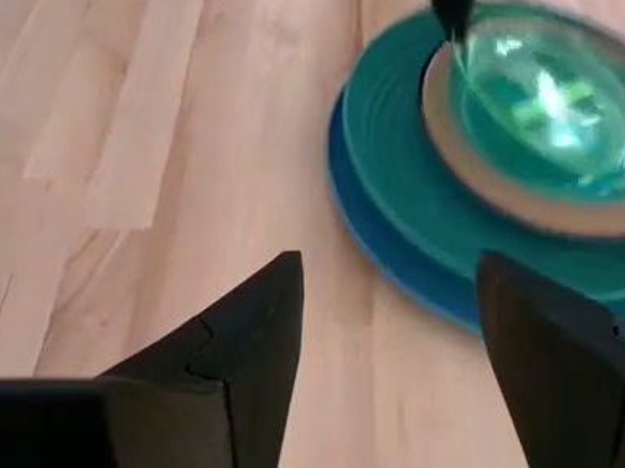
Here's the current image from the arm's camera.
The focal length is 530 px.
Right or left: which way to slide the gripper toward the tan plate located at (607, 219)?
right

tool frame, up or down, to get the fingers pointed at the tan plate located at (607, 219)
down

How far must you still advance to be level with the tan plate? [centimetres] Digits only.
18.3

